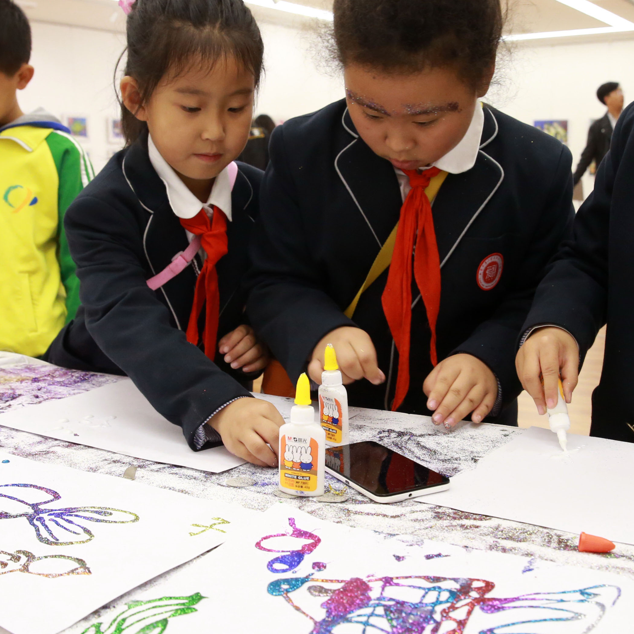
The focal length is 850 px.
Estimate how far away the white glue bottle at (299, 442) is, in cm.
82.9
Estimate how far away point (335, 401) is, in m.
0.958
